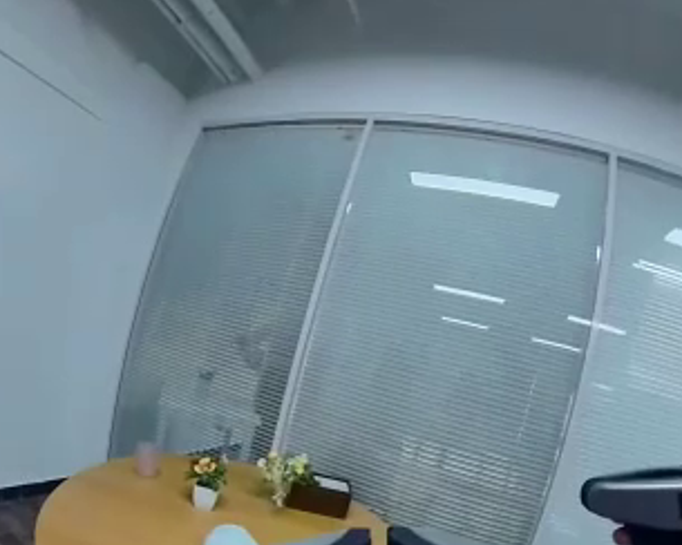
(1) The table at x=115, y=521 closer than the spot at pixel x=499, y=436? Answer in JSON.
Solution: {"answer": true}
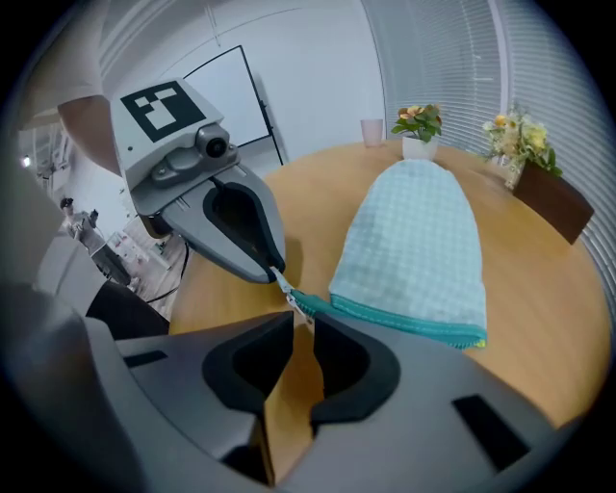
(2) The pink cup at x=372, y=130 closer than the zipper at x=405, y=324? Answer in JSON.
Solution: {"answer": false}
